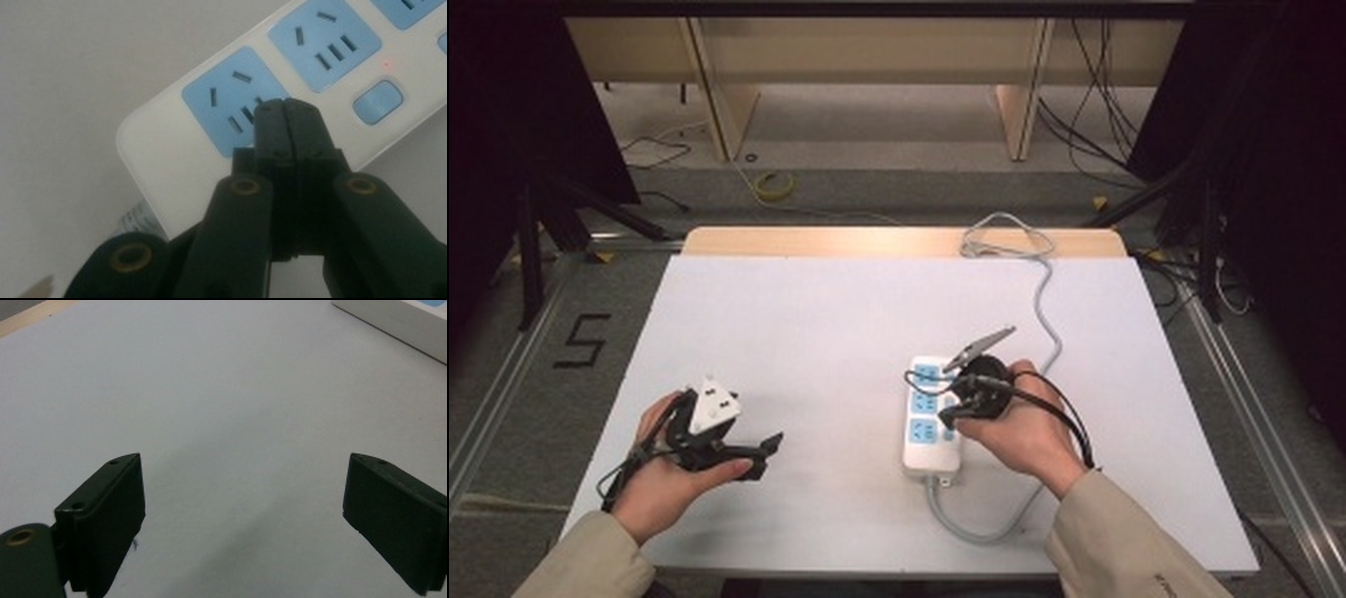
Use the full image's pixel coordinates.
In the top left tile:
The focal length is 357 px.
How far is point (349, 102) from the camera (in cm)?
13.4
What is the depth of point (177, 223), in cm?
12.9
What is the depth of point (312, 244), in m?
0.08
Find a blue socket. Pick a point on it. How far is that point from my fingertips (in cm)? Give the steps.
Where the fingertips would meet: pixel (279, 123), depth ~ 11.2 cm
Blue socket: pixel (233, 104), depth ~ 13.7 cm
Ahead = object depth - fingertip depth = 13.7 - 11.2 = 2.5 cm
Right of the fingertips ~ -1.6 cm
Down from the fingertips ~ -0.6 cm
Distance = sqrt(ahead**2 + right**2 + down**2) = sqrt(2.5**2 + (-1.6)**2 + (-0.6)**2) = 3.0 cm
